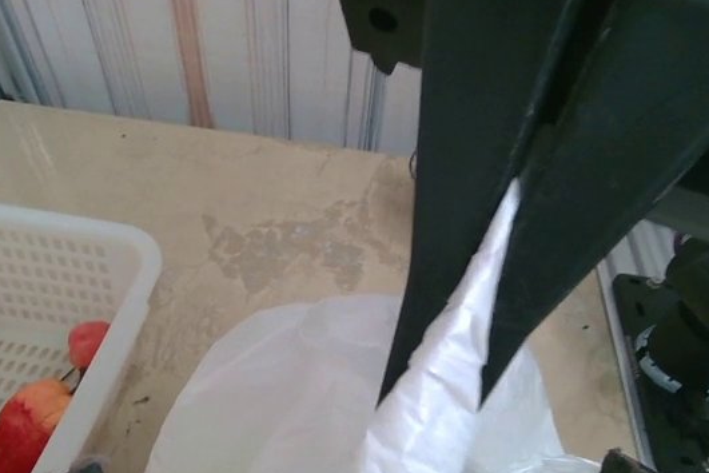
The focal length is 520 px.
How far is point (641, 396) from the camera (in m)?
0.417
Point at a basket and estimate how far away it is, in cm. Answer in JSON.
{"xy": [16, 274], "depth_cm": 38.6}
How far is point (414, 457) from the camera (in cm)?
7.2
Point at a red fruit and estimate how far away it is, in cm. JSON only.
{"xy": [87, 337], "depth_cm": 37.1}
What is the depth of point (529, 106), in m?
0.061
